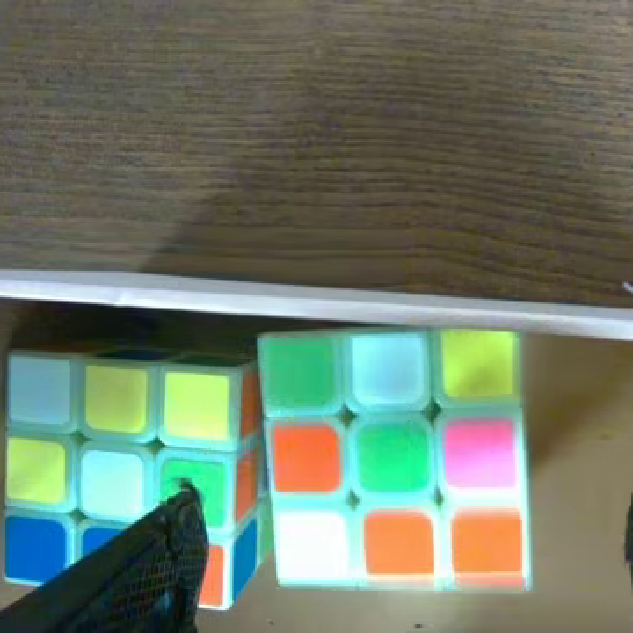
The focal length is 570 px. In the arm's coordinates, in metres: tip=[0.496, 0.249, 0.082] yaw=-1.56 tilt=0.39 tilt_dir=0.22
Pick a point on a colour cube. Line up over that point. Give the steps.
Colour cube: pixel (392, 403)
Going straight down, the gripper lands at: (412, 471)
Error right in the image ~ -0.004 m
Error up in the image ~ 0.015 m
Image right, in the arm's axes = (cos(yaw), sin(yaw)) = (cos(-1.56), sin(-1.56)) = (0.011, -1.000)
Image up, in the arm's axes = (-sin(yaw), cos(yaw)) = (1.000, 0.011)
Move = error right * image right + error up * image up = -0.004 * (0.011, -1.000) + 0.015 * (1.000, 0.011) = (0.015, 0.004) m
Goal = tip + move = (0.496, 0.249) + (0.015, 0.004) = (0.511, 0.253) m
Distance to move = sqrt(0.015**2 + 0.004**2) = 0.016 m
Lined up already (within 0.02 m)? 0.016 < 0.02, so yes
